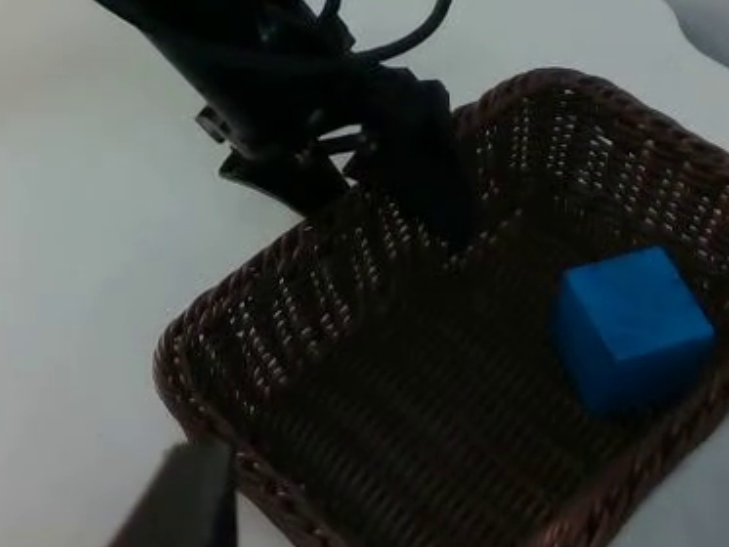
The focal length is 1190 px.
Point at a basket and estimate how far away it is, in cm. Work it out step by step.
Position in the image: (382, 381)
Edge pixels: (356, 189), (662, 480)
Size in the image = √((662 − 356)² + (480 − 189)²) = 422 px
Real size ≈ 18.8 cm
Depth = focal length × real size ÷ size in the image = 1190 × 18.8 ÷ 422 = 53.0 cm
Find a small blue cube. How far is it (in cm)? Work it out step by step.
Position in the image: (634, 335)
Edge pixels: (563, 362), (694, 300)
Size in the image = √((694 − 563)² + (362 − 300)²) = 145 px
Real size ≈ 6.7 cm
Depth = focal length × real size ÷ size in the image = 1190 × 6.7 ÷ 145 = 55.0 cm
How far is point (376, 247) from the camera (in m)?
0.586
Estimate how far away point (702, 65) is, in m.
0.745
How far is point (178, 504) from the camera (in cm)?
10.1
